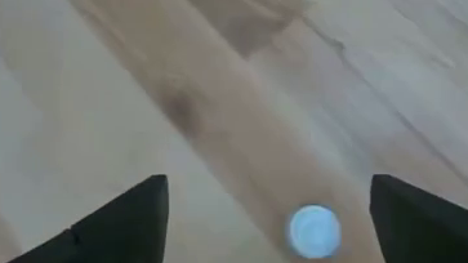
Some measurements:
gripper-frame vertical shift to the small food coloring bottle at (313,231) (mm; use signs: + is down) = 26
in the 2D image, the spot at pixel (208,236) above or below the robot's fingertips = below
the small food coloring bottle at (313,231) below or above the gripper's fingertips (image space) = below
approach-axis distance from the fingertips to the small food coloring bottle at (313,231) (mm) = 18
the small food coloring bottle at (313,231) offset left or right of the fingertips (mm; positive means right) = 17
